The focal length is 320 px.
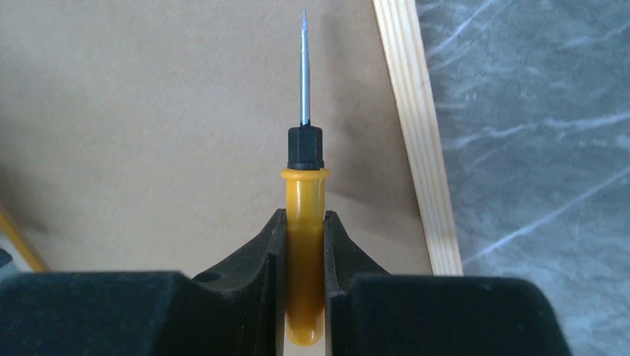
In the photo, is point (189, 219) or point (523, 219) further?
point (189, 219)

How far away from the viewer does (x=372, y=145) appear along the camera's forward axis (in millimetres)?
154

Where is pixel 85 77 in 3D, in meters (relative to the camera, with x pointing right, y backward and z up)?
(-0.131, -0.178, 0.055)

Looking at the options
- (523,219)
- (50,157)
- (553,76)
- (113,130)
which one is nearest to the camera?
(553,76)

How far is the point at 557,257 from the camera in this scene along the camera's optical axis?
0.545 feet

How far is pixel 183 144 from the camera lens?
18.0 centimetres

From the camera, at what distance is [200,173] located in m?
0.185

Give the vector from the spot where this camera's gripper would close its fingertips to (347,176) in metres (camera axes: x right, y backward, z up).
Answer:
(0.019, -0.015, 0.018)

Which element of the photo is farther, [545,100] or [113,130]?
[113,130]

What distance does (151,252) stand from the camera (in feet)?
0.741

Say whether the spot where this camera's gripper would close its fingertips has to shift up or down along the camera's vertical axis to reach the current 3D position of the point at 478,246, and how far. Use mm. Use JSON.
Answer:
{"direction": "down", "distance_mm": 19}

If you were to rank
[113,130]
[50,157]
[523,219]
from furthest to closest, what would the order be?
[50,157] → [113,130] → [523,219]

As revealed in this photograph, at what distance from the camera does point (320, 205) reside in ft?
0.403

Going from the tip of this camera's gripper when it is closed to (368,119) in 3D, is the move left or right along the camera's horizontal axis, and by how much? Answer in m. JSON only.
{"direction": "right", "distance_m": 0.028}

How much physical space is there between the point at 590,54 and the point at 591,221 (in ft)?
0.259

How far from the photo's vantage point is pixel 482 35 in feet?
0.439

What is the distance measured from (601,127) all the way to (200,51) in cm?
18.4

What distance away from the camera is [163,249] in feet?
0.726

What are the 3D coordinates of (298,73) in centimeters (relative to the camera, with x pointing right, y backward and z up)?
(-1.0, -14.8, 4.7)

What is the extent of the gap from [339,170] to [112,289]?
0.444 ft

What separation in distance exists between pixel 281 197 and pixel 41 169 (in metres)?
0.173

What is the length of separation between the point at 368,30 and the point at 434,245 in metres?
0.109

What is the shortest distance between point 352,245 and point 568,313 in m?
0.160

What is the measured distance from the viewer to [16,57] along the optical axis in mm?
183

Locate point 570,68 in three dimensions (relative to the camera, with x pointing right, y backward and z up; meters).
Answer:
(0.103, -0.131, 0.044)

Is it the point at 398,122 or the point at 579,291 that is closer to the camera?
the point at 398,122

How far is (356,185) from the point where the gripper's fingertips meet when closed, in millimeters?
32
